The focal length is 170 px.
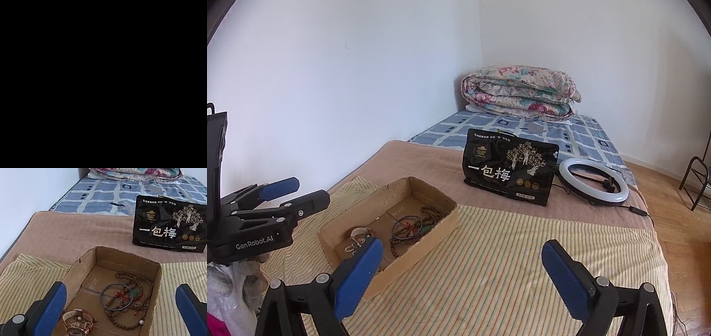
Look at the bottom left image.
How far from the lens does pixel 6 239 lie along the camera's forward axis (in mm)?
499

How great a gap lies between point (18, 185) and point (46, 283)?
1.204ft

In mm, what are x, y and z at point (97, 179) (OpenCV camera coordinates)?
(-54, -521, 1154)

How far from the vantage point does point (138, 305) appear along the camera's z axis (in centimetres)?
34.1

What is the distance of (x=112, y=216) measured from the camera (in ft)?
2.16

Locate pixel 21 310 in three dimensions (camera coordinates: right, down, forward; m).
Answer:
(-0.182, 0.129, 0.330)

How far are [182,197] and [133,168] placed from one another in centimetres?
41.2

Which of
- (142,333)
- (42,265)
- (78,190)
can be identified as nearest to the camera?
(142,333)

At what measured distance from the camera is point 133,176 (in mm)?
1126

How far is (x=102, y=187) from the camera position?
100.3 cm

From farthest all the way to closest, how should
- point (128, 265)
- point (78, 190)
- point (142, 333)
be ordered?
1. point (78, 190)
2. point (128, 265)
3. point (142, 333)

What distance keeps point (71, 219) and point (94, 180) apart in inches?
25.25

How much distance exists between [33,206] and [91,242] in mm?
316

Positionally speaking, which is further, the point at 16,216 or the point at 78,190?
the point at 78,190

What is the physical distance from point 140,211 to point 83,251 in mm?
201

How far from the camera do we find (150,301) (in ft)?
1.12

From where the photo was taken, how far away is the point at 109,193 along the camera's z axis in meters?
0.91

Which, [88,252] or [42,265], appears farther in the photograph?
[42,265]

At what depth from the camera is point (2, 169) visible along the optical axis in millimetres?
409

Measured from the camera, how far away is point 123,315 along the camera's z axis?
1.074 feet

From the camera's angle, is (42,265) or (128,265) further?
(42,265)

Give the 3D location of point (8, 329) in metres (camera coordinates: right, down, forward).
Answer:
(-0.050, 0.041, 0.072)

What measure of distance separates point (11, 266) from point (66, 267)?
0.534ft
